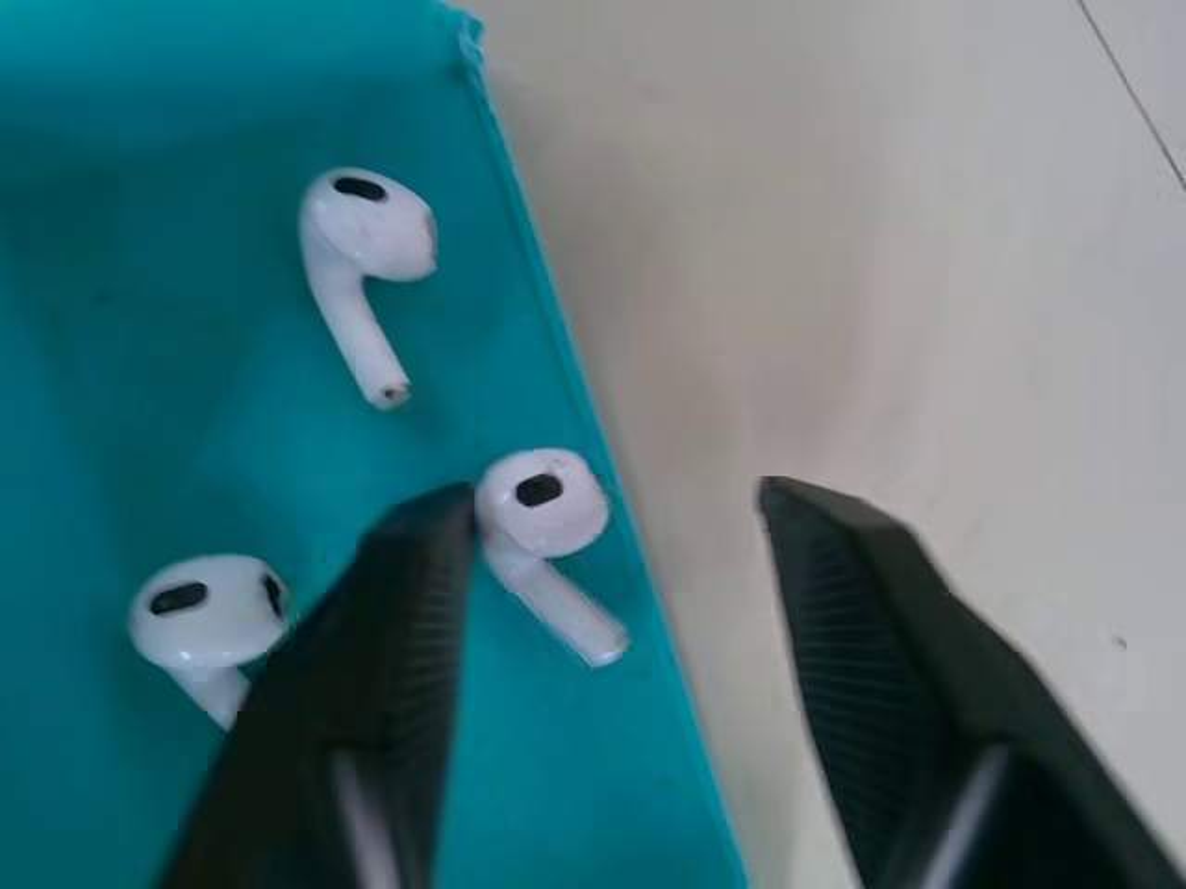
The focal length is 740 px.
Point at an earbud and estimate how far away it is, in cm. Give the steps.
Position in the image: (364, 226)
Endpoints: (368, 171), (368, 399)
Size in pixels = 399 - 171 = 228 px
Physical size: about 3.3 cm
Depth = focal length * physical size / size in pixels = 740 * 3.3 / 228 = 10.7 cm
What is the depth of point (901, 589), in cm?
6.7
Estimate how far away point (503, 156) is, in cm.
11.9
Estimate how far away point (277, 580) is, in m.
0.103
